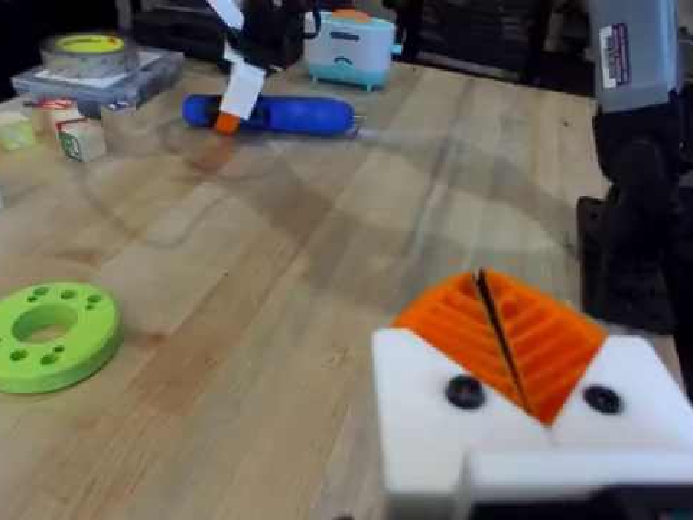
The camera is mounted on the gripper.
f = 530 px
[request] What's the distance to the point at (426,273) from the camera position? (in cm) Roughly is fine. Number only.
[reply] 46
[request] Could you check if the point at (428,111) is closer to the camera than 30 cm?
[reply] nope
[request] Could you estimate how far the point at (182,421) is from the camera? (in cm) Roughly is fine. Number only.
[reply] 32
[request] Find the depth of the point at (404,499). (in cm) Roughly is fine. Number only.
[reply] 9
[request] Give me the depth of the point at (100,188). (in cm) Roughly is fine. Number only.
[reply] 52
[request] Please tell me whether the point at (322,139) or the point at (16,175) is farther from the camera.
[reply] point at (322,139)
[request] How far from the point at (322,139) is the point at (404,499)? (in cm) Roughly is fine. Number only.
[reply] 60
